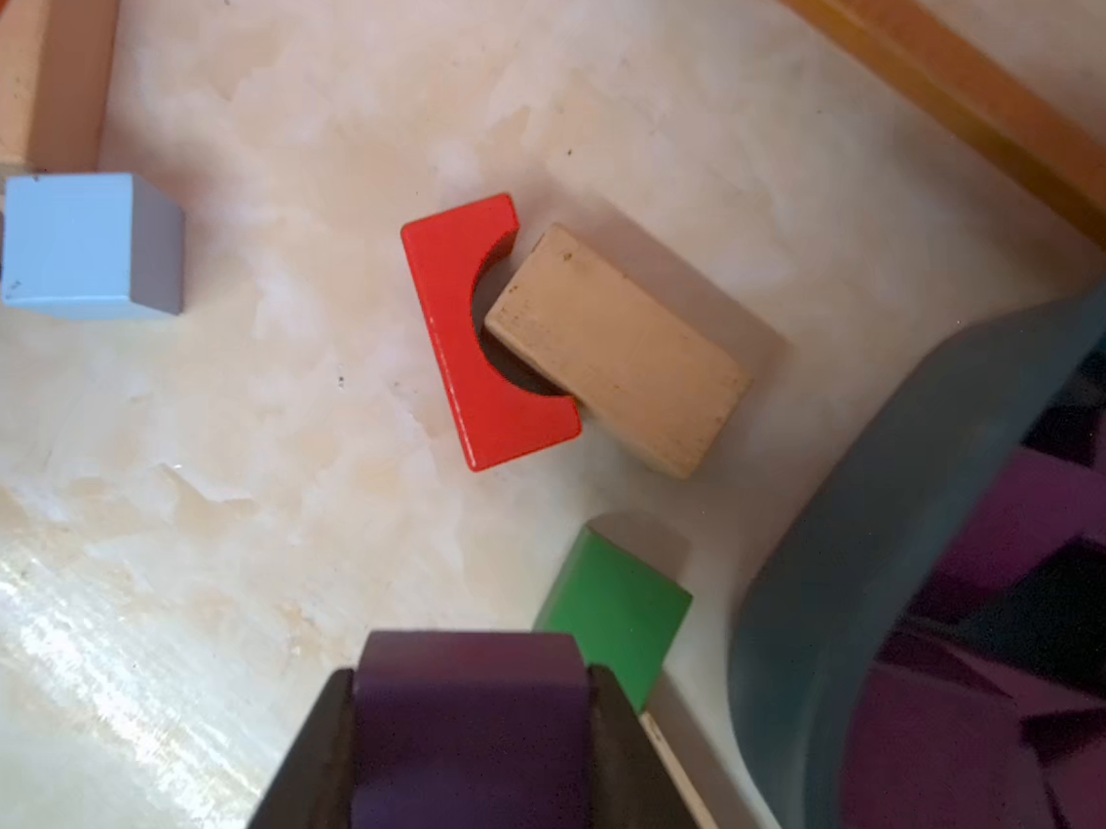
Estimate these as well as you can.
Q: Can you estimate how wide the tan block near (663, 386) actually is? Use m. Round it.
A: 0.03 m
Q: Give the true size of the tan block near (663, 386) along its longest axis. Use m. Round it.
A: 0.06 m
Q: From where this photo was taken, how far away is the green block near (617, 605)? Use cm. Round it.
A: 16 cm
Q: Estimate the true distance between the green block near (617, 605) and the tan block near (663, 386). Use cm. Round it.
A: 5 cm
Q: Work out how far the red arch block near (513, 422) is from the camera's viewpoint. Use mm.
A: 152 mm
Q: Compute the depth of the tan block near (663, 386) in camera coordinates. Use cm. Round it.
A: 15 cm
